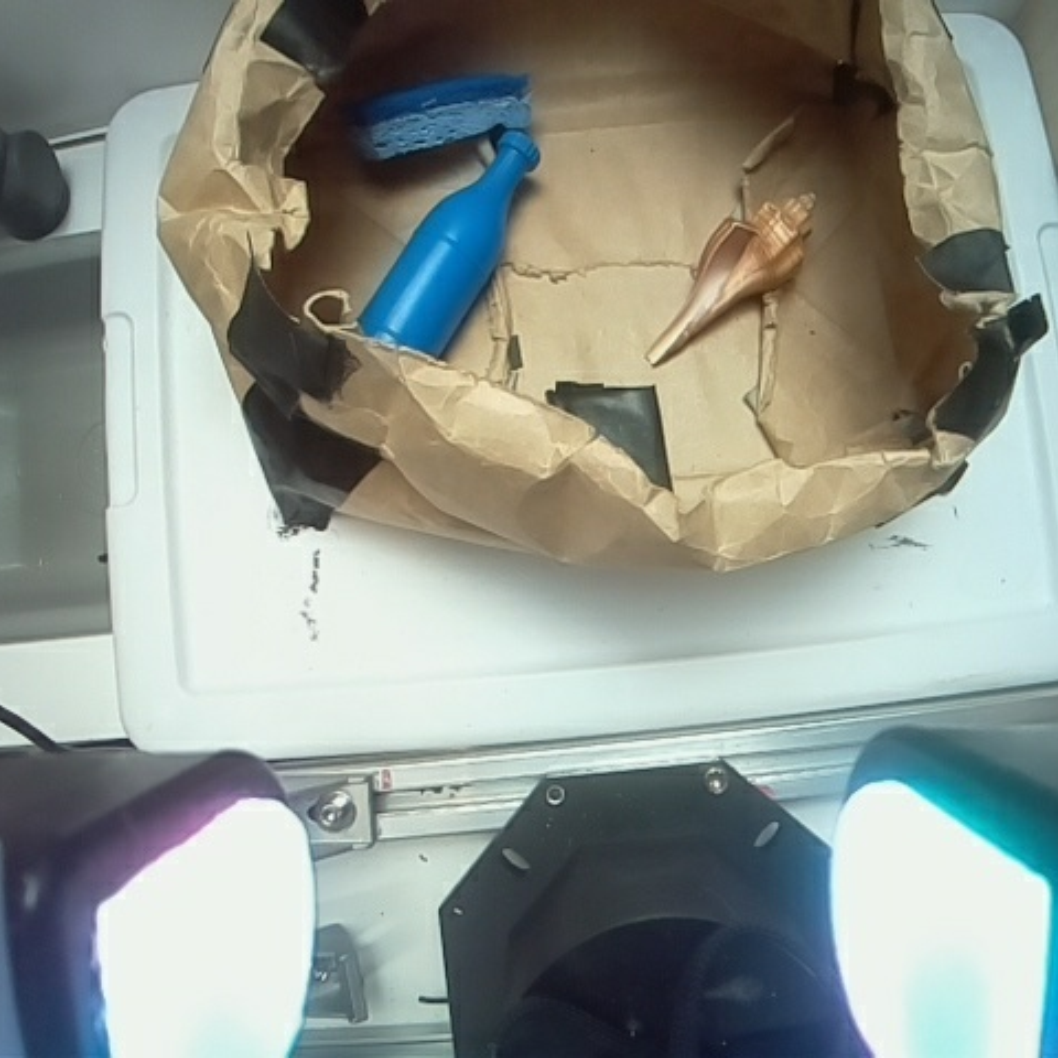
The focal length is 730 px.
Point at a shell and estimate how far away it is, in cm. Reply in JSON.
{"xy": [735, 270], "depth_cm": 28.7}
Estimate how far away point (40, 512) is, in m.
0.317
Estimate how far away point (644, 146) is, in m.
0.305
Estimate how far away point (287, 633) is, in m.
0.290
